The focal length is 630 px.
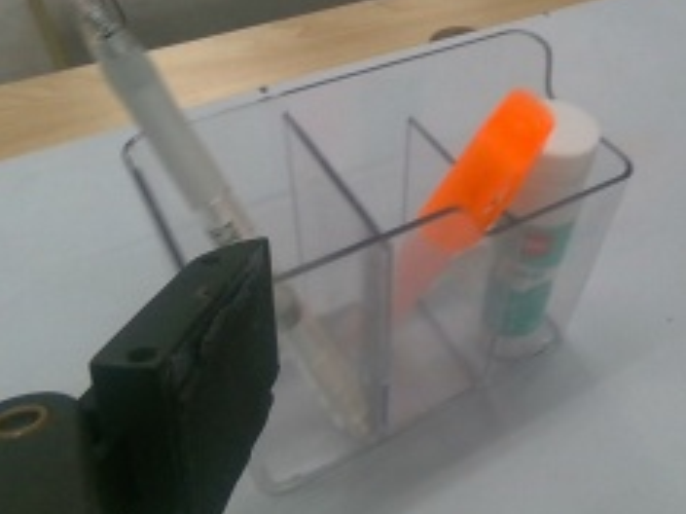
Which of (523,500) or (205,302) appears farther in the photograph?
(523,500)

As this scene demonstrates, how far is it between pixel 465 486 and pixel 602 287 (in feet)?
0.352

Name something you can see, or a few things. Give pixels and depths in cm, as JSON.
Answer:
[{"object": "organizer", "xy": [348, 141], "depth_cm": 19.8}]

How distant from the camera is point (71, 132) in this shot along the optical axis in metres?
0.368

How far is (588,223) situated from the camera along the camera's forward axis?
0.182 m

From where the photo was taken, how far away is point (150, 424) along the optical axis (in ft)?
0.227

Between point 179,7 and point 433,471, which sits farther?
point 179,7

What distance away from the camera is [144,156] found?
0.164 m

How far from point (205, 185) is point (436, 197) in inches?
2.33

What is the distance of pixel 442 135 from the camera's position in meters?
0.212

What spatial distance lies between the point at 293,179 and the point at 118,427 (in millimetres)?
129

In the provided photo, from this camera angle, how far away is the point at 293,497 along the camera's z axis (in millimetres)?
203

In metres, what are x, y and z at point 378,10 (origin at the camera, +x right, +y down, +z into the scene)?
(0.027, -0.177, 0.458)

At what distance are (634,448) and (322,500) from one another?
0.108 meters

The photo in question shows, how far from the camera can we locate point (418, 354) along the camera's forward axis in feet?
0.621

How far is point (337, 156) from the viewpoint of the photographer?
0.655 ft

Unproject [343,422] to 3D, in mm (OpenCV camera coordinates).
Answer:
(1, 51, 197)

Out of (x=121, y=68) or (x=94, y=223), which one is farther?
(x=94, y=223)
